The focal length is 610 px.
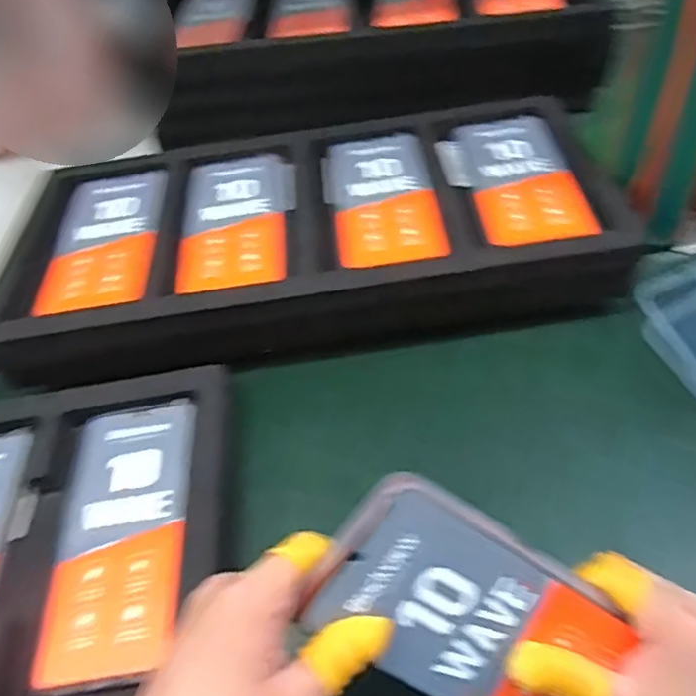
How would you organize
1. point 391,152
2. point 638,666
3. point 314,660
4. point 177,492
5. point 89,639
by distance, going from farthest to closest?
1. point 391,152
2. point 177,492
3. point 89,639
4. point 638,666
5. point 314,660

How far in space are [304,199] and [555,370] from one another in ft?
0.812

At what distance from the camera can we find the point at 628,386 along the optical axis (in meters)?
0.444

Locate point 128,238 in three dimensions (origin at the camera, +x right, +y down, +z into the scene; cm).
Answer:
(-18.2, -9.3, 50.7)

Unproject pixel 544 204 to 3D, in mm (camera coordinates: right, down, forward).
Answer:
(154, -112, 459)

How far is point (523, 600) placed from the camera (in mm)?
276

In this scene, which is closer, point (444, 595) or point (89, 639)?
point (444, 595)

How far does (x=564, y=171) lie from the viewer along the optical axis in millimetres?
484

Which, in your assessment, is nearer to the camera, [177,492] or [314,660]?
[314,660]

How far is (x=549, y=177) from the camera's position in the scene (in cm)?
48.1

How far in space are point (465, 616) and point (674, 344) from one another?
277 mm

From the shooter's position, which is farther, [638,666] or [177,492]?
[177,492]

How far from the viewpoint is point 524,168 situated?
1.617 feet

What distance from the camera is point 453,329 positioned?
49.2 centimetres

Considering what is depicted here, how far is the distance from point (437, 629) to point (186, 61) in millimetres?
550

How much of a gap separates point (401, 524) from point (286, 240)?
0.915ft

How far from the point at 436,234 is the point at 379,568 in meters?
0.267

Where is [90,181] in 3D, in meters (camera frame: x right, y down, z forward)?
(-0.239, -0.156, 0.562)

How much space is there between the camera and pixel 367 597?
0.265m

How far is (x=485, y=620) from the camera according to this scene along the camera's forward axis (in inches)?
10.86

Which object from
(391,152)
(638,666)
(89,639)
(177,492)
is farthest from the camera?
(391,152)

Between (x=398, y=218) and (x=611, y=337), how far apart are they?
18.8 centimetres

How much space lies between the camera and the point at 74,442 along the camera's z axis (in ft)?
1.485
